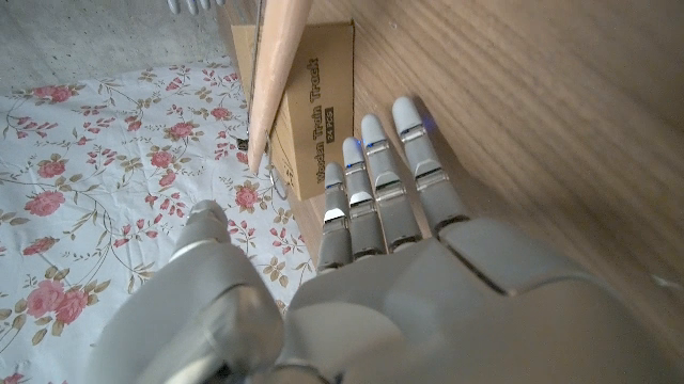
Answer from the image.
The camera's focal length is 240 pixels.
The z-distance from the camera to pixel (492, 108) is 12 cm.
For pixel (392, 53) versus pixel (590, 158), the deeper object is pixel (392, 53).
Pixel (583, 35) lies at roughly 9 cm from the camera.
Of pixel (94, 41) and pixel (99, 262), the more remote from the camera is pixel (94, 41).
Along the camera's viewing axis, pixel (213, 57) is 86 cm out.
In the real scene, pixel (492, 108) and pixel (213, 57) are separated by 100 cm, point to point.
